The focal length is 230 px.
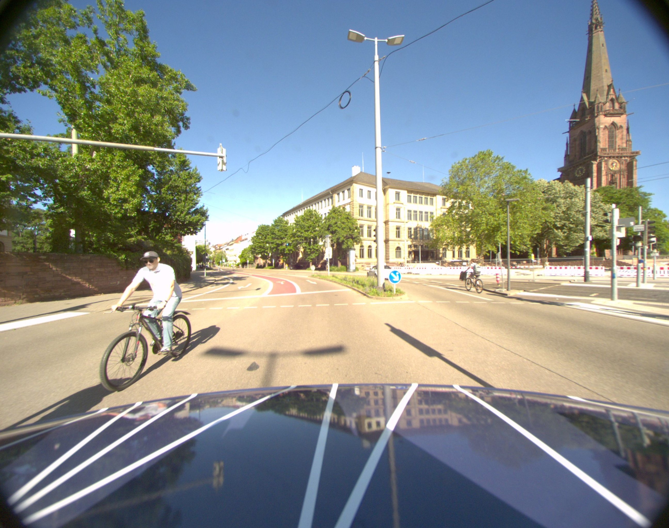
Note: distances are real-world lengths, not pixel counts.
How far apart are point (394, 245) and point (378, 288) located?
152 feet

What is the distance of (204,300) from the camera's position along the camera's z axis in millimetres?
12254

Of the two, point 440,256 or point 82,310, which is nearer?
point 82,310

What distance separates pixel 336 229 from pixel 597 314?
36.2 metres

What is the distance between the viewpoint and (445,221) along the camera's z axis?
1636 inches

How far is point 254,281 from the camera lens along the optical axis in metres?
25.4

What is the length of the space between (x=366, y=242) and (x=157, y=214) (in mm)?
37412

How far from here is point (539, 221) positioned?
38.5 metres

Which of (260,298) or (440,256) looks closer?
(260,298)

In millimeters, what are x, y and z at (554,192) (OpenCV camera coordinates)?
(40098, -13562, 43052)

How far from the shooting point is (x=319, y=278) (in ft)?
81.2

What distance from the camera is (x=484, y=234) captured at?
42.7 metres

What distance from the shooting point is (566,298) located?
10.4 metres

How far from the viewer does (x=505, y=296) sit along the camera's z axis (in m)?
11.2

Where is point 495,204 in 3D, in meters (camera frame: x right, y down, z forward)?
(24.89, -9.62, 36.58)

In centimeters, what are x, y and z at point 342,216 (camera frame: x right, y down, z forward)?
(118, -942, 4429)

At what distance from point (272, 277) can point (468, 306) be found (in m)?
26.4

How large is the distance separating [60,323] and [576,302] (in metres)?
19.1

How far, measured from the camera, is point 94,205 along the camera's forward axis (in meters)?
13.4

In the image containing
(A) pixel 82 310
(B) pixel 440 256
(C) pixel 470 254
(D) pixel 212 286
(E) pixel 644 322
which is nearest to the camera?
(E) pixel 644 322

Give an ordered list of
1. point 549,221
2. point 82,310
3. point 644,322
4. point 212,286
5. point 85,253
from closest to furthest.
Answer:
1. point 644,322
2. point 82,310
3. point 85,253
4. point 212,286
5. point 549,221

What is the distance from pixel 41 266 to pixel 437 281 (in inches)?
956
